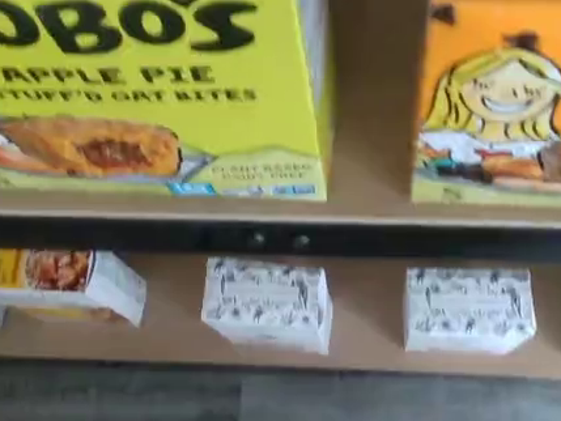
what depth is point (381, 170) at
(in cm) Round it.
34 cm.

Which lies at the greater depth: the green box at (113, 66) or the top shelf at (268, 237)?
I think the top shelf.

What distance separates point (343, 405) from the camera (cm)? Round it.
It's 101 cm away.

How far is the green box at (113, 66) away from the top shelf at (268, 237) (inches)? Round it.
Approximately 5 in.

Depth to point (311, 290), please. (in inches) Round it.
Roughly 31 in from the viewpoint.

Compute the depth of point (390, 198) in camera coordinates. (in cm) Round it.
Looks like 33 cm.

